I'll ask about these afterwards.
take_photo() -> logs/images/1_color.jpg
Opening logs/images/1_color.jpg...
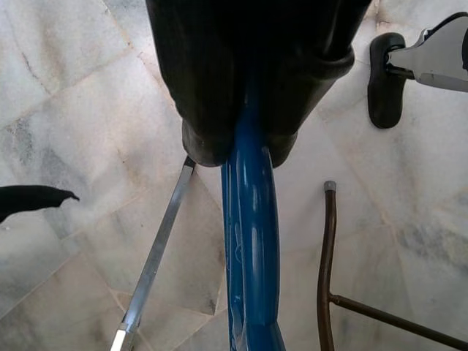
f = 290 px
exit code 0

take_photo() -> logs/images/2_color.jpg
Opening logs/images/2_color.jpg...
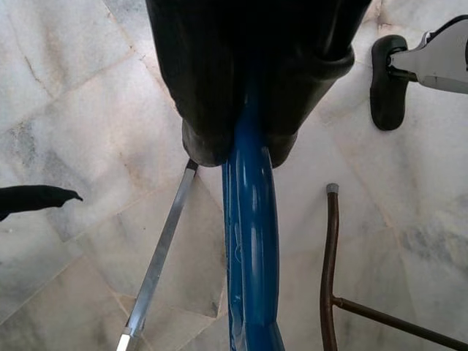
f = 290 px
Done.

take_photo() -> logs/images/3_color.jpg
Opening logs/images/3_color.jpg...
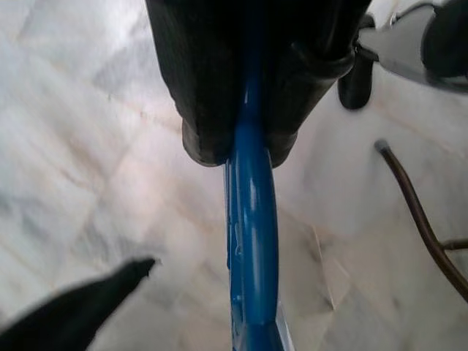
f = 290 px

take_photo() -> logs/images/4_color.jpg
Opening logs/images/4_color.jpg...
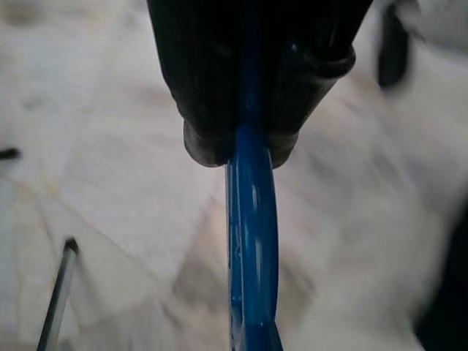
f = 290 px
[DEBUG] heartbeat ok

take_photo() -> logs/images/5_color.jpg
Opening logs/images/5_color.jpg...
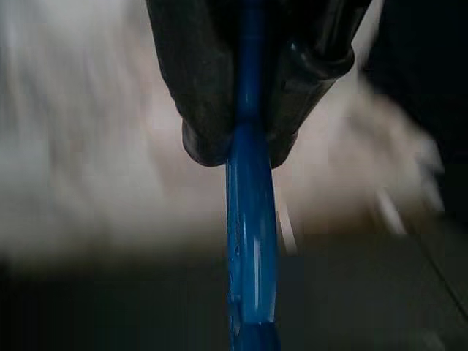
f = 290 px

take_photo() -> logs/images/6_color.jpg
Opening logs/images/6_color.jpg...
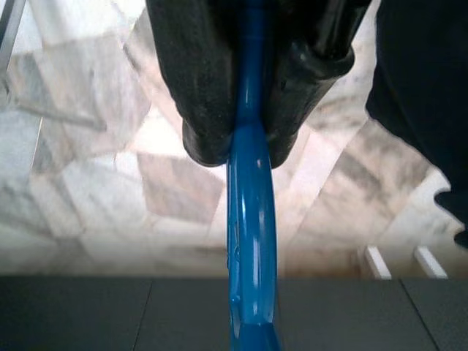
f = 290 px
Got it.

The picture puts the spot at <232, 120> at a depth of 6.9 cm.
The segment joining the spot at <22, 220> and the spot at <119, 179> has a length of 45.2 cm.
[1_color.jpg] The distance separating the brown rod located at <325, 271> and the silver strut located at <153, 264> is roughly 28.3 cm.
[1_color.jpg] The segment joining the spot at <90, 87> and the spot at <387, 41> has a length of 60.2 cm.
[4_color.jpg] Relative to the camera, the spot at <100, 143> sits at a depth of 65.5 cm.
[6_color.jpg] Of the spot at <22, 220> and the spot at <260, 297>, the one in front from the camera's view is the spot at <260, 297>.
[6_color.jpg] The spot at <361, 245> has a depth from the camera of 111.0 cm.
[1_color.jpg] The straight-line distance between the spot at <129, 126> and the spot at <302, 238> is 43.6 cm.
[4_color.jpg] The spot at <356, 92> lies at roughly 61.5 cm from the camera.
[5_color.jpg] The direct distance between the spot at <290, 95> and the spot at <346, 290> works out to 90.9 cm.
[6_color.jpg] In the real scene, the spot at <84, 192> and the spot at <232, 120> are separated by 106.7 cm, point to point.
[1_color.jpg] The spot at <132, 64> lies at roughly 59.8 cm from the camera.
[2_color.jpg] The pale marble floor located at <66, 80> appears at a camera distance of 59.9 cm.
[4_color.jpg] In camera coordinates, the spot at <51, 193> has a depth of 67.8 cm.
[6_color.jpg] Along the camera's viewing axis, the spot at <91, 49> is 75.4 cm out.
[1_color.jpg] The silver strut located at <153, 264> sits 43.0 cm from the camera.
